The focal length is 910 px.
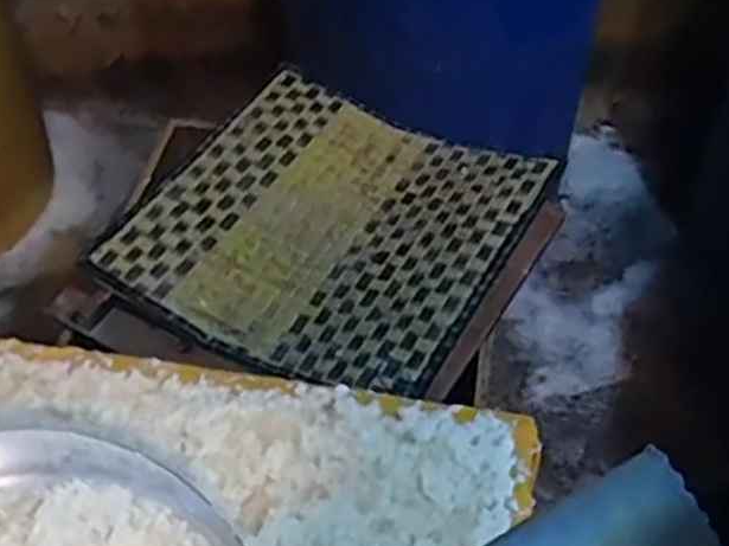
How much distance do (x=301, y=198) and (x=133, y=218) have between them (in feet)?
0.756

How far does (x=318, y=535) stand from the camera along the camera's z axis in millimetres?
566

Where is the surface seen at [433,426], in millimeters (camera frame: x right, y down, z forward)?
(47, 105, 617)

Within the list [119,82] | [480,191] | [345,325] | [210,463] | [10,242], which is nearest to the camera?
[210,463]

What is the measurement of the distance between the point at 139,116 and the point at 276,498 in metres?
1.902

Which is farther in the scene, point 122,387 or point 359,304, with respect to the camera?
point 359,304

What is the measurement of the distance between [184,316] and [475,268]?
0.373 meters

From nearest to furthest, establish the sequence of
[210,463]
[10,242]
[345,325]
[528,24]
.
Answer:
1. [210,463]
2. [345,325]
3. [528,24]
4. [10,242]

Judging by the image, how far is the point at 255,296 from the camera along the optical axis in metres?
1.178

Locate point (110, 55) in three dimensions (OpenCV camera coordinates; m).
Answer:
(-0.607, -0.522, 2.205)

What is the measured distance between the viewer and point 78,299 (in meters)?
1.170

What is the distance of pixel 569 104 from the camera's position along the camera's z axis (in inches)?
70.49

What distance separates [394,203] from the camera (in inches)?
50.46

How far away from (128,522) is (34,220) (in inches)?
67.13

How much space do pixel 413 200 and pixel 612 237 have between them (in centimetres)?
91.0

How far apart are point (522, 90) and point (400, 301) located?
697mm

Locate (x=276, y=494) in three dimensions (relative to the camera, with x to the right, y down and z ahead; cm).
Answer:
(-5.6, 14.2, 58.5)

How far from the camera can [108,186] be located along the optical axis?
230.1cm

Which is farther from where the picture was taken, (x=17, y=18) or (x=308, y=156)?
(x=17, y=18)

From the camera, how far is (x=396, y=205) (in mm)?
1279

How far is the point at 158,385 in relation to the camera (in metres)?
0.640

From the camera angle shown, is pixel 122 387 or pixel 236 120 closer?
pixel 122 387

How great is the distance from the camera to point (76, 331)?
1158 mm
